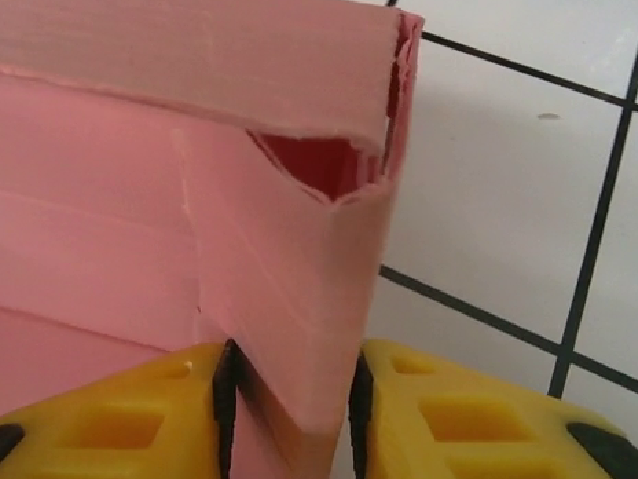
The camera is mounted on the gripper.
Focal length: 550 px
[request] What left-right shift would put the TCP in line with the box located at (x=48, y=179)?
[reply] Left by 54mm.
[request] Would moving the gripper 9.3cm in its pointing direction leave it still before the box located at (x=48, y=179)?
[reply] No.
